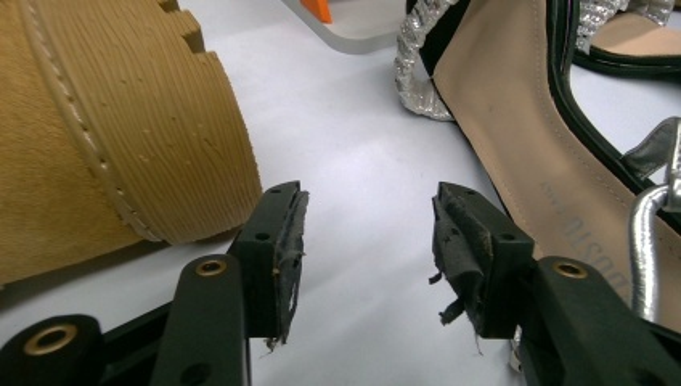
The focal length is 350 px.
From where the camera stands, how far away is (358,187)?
18.2 centimetres

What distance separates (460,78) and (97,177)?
0.187 meters

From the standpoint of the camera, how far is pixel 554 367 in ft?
0.210

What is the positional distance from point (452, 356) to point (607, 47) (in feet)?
0.861

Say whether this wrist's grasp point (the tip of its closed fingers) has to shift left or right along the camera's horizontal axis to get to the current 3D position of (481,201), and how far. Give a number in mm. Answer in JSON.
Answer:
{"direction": "right", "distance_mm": 27}

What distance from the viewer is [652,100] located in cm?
24.5

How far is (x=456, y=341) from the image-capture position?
138 mm

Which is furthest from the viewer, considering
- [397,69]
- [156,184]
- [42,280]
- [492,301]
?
[397,69]

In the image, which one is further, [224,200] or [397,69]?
[397,69]

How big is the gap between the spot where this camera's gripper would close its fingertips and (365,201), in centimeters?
6.6

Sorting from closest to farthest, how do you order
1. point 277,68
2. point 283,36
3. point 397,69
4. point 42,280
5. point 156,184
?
point 156,184, point 42,280, point 397,69, point 277,68, point 283,36

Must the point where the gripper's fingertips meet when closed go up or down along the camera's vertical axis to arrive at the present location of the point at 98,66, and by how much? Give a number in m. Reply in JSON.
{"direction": "up", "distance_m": 0.037}

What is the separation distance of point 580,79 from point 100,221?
30.7cm

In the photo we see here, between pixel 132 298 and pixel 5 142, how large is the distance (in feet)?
0.244

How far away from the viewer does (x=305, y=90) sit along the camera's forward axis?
0.228m

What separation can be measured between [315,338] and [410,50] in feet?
0.514

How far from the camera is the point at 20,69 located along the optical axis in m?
0.097

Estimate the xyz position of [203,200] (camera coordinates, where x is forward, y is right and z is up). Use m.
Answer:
(0.110, -0.044, -0.002)

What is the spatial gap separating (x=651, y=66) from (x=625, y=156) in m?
0.197

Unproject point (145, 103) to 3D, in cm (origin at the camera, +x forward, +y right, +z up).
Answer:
(9.6, -5.4, 2.5)

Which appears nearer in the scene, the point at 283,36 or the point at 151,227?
the point at 151,227

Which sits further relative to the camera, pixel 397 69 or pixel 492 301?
pixel 397 69

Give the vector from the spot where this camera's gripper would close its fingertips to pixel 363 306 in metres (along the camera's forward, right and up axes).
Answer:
(0.033, 0.000, -0.045)

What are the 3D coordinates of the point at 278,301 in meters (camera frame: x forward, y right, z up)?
(0.074, -0.013, -0.023)

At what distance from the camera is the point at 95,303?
0.454ft

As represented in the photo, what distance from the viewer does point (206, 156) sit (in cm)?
10.4

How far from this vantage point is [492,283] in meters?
0.075
